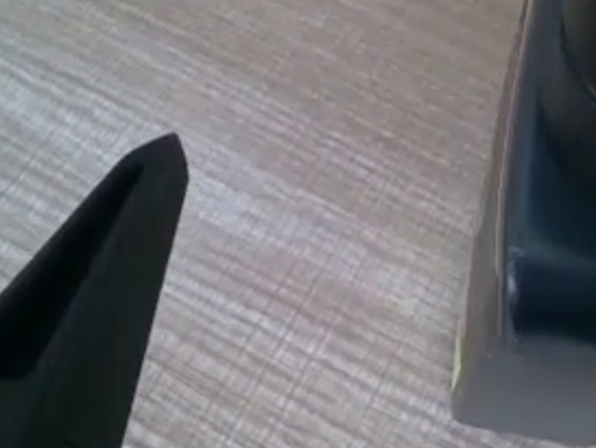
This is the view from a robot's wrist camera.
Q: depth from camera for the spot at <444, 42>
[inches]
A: 8.5 in.
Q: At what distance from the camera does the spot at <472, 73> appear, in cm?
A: 21.1 cm.
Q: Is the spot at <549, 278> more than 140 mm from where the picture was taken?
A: No.
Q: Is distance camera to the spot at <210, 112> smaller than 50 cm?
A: Yes.
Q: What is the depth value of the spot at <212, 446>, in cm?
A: 18.1 cm.
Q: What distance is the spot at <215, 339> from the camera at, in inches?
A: 7.5 in.
